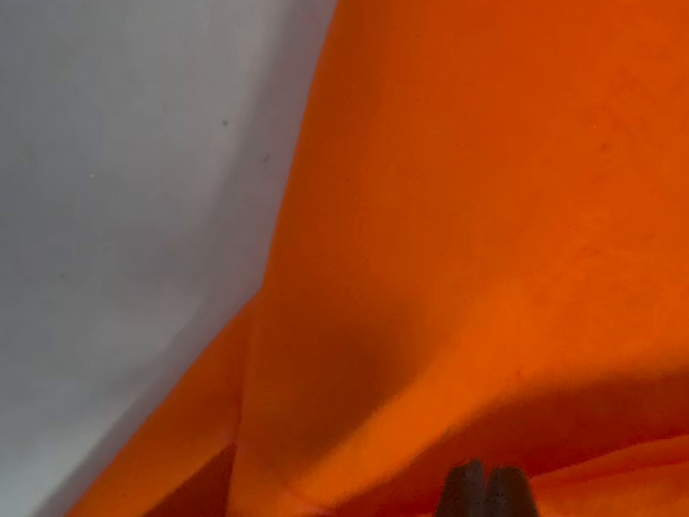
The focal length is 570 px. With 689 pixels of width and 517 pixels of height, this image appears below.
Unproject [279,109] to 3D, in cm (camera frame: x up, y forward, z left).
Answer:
(2.8, 11.6, 1.2)

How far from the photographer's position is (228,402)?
5.12 inches

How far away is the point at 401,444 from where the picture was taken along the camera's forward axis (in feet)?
0.423

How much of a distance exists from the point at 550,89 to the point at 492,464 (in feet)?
0.261

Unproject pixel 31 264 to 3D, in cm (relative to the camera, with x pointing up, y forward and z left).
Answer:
(0.0, 12.4, 5.4)

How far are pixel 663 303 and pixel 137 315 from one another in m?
0.112

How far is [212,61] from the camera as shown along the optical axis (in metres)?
0.113

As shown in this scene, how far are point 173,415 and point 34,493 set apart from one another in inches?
1.14

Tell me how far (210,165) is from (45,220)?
0.096ft

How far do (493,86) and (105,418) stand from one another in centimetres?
9.9

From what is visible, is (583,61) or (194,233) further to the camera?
(194,233)

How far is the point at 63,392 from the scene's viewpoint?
13.2cm

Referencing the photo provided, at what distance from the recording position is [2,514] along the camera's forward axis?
138mm

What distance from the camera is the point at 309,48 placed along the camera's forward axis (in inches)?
4.42

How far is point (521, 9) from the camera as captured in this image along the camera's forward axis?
0.100 metres

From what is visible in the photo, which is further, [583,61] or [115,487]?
[115,487]

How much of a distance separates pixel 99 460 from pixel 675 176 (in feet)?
0.434

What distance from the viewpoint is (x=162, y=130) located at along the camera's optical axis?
11.7cm

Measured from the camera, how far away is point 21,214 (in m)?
0.121

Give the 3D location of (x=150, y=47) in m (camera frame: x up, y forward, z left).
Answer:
(0.037, 0.112, 0.034)

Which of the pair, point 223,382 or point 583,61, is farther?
point 223,382
